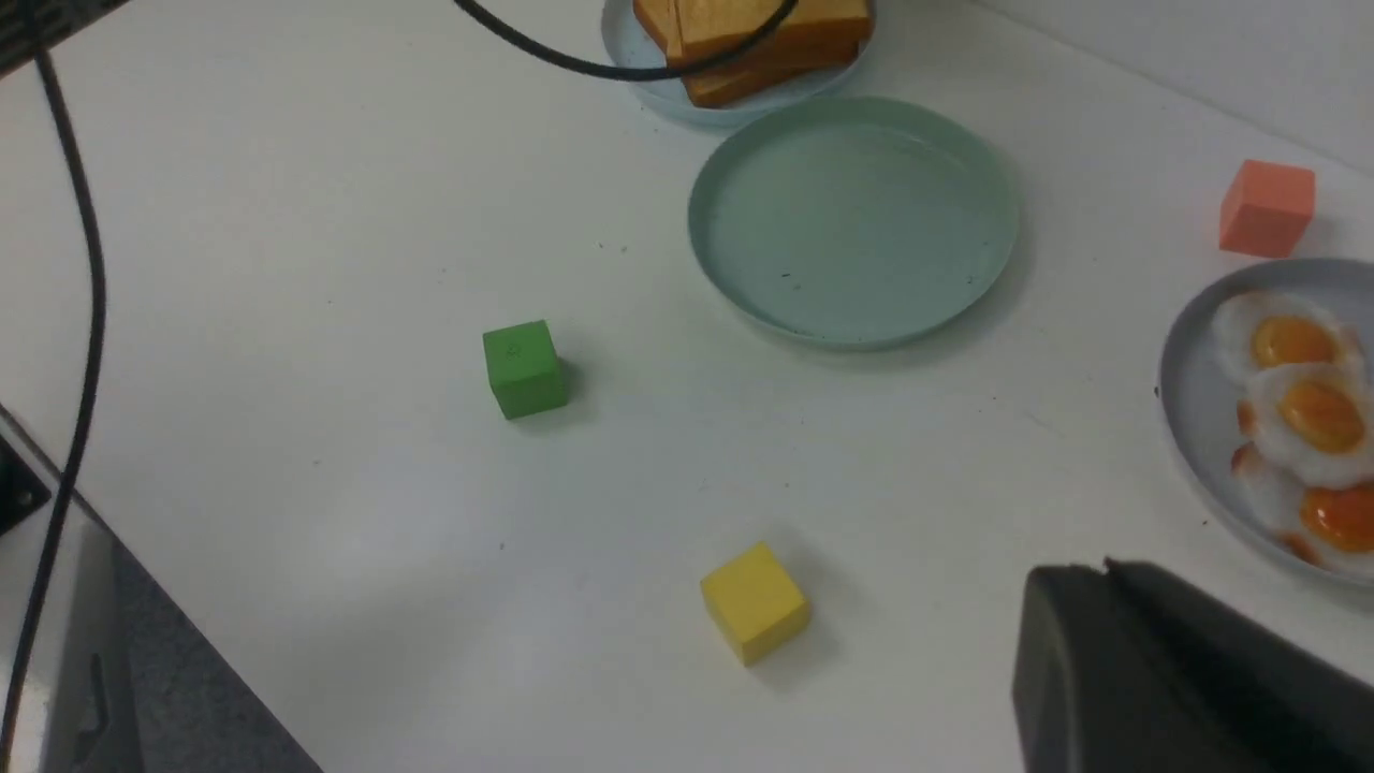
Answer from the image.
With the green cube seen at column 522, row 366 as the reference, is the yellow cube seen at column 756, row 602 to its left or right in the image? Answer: Right
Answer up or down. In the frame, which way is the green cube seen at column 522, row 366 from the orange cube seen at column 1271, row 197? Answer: Down
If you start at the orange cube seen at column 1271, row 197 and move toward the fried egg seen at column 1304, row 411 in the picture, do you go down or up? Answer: Down
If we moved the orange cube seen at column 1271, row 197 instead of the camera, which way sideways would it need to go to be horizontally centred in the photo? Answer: Left
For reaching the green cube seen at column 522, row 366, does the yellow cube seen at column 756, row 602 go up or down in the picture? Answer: Up
